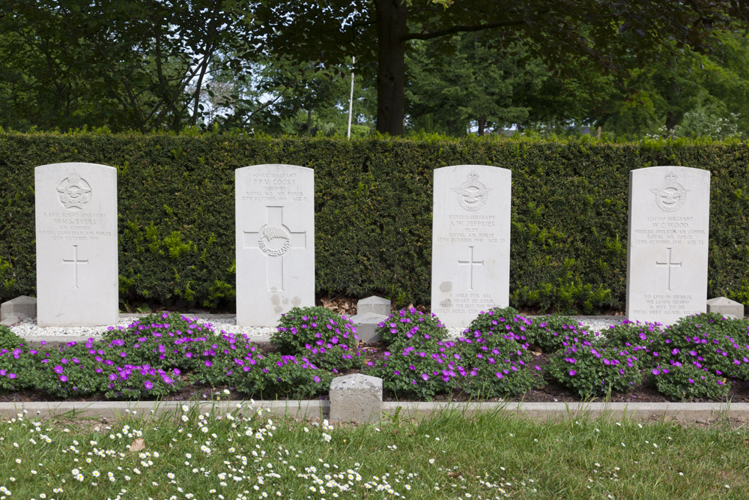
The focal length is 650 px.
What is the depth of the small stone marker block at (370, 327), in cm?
598.0
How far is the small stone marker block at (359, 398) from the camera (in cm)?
378.3
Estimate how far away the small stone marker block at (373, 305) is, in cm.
714.8
